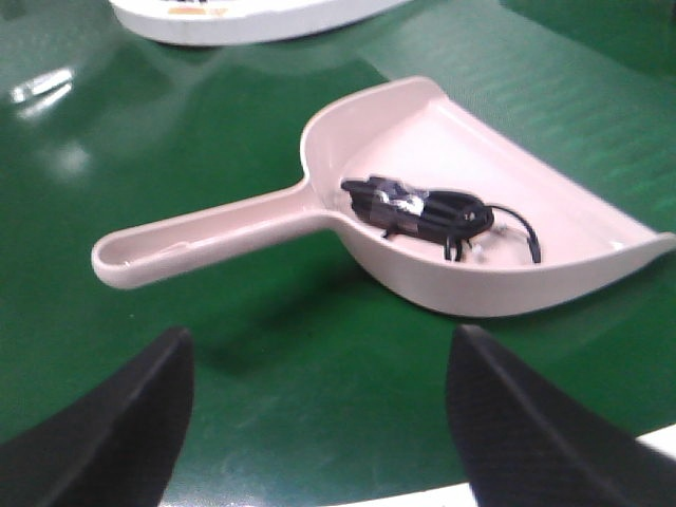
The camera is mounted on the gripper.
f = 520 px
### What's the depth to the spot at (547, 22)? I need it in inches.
19.7 inches

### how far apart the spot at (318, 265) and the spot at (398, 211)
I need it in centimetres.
6.4 centimetres

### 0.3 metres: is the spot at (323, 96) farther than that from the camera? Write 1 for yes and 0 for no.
1

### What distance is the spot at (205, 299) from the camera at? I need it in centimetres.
34.9 centimetres

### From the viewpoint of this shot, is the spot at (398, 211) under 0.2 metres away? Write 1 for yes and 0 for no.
0

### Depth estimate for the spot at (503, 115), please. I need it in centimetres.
41.8 centimetres

